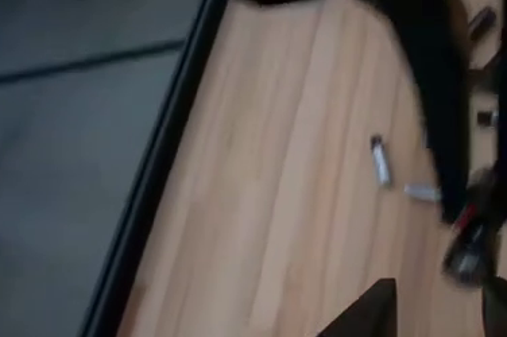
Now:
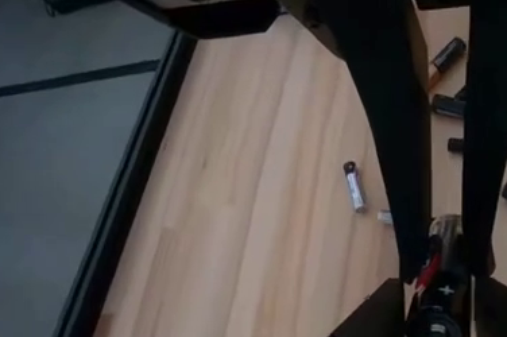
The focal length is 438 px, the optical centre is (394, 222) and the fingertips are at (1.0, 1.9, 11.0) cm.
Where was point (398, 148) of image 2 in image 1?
[438, 101]
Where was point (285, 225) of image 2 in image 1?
[311, 200]
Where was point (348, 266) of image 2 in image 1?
[374, 240]
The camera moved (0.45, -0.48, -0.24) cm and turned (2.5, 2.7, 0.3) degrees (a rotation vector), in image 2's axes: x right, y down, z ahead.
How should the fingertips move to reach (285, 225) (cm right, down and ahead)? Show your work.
Match in image 1: (311, 200)
Lens distortion: small
Without the rotation = (311, 200) rotated by (-2.5, -2.7, -0.3) degrees = (289, 220)
Parallax in y = 220 − 225 = -5 px, too small to triangulate
Depth by eye ≈ 34.7 cm
Right of the camera = (x − centre x) × depth / focal length = (285 − 394) × 34.7 / 438 = -8.6 cm
Down from the camera = (y − centre y) × depth / focal length = (225 − 222) × 34.7 / 438 = 0.2 cm
Offset = (right, down, depth) − fingertips = (-8.6, 0.2, 34.7) − (1.0, 1.9, 11.0) = (-9.6, -1.7, 23.7) cm
Would the fingertips close on that exact spot? no
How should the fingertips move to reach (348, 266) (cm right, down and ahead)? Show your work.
Match in image 1: (374, 240)
Lens distortion: small
Without the rotation = (374, 240) rotated by (-2.5, -2.7, -0.3) degrees = (353, 259)
Parallax in y = 259 − 266 = -7 px, too small to triangulate
Depth by eye ≈ 31.6 cm
Right of the camera = (x − centre x) × depth / focal length = (348 − 394) × 31.6 / 438 = -3.3 cm
Down from the camera = (y − centre y) × depth / focal length = (266 − 222) × 31.6 / 438 = 3.2 cm
Offset = (right, down, depth) − fingertips = (-3.3, 3.2, 31.6) − (1.0, 1.9, 11.0) = (-4.3, 1.3, 20.6) cm
Would the fingertips close on that exact spot? no
